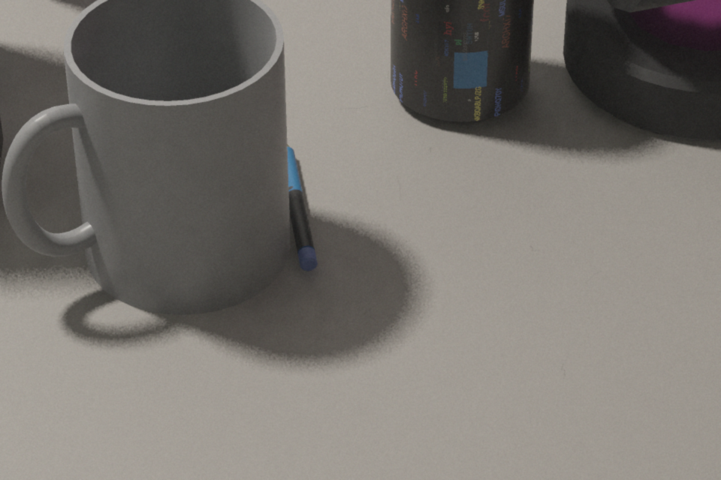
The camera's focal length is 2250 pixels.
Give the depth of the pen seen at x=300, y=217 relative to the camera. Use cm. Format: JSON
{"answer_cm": 100.9}
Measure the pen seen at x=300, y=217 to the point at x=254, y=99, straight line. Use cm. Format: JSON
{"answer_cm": 10.5}
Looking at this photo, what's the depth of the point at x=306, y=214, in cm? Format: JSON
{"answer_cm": 101.3}
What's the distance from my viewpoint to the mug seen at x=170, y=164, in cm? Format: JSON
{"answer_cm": 91.8}
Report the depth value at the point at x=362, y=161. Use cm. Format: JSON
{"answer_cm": 105.3}
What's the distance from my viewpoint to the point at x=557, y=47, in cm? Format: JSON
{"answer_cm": 112.3}
